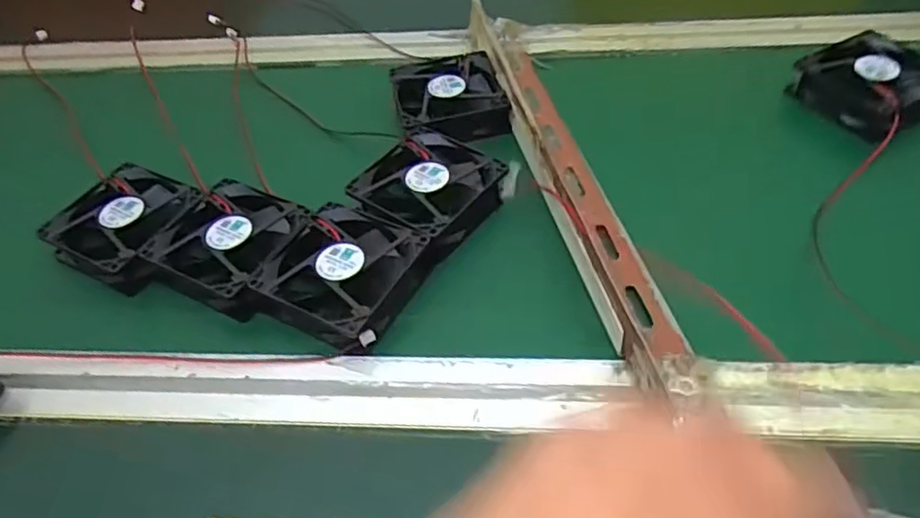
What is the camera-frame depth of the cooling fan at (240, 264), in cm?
41.4
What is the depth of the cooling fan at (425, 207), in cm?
43.1
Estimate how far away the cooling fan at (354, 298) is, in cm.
39.1
